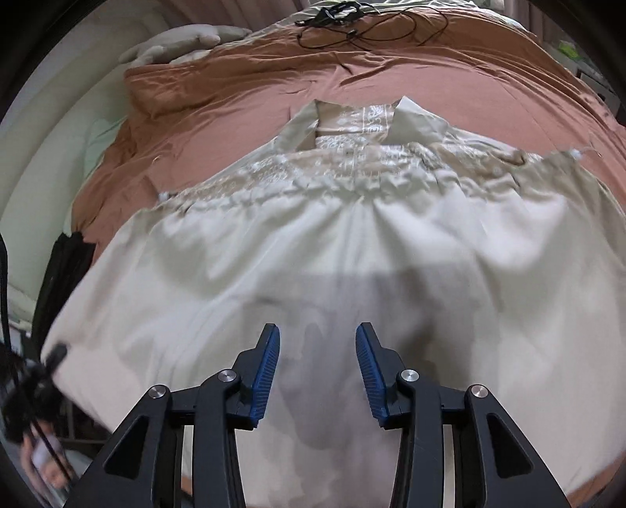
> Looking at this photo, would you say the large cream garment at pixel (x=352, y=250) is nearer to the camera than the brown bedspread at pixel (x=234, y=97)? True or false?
True
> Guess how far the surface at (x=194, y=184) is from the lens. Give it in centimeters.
32.3 centimeters
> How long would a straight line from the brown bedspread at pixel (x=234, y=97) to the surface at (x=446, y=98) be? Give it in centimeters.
47.1 centimeters
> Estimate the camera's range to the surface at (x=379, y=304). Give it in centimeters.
15.2 centimeters
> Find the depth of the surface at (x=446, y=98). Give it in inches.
9.5 inches
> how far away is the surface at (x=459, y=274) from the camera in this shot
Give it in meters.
0.146 meters
